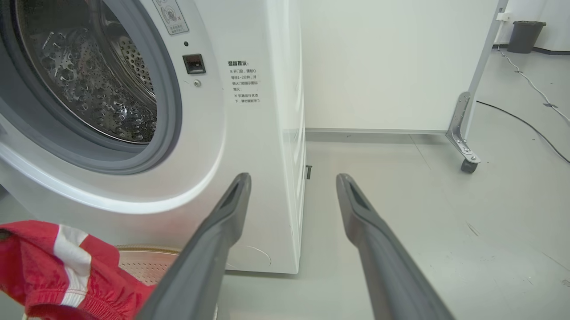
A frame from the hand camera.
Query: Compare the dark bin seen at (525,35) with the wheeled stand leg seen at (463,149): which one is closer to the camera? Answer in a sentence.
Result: The nearer to the camera, of the dark bin seen at (525,35) and the wheeled stand leg seen at (463,149), is the wheeled stand leg.
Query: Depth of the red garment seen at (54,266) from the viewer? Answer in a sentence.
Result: The red garment seen at (54,266) sits 21.1 cm from the camera.
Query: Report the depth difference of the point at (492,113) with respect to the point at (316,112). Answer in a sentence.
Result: The depth gap between the point at (316,112) and the farther point at (492,113) is 20.6 cm.
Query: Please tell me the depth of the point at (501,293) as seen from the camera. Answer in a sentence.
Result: From the viewpoint of this photo, the point at (501,293) is 42.7 cm away.
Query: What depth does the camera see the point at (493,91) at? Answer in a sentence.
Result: The point at (493,91) is at a depth of 127.6 cm.
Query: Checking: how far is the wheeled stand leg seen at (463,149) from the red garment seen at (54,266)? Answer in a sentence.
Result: As the crow flies, the wheeled stand leg seen at (463,149) to the red garment seen at (54,266) is 101.8 cm.
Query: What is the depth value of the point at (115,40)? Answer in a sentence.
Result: Relative to the camera, the point at (115,40) sits at a depth of 55.9 cm.
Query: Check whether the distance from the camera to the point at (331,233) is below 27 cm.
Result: No.
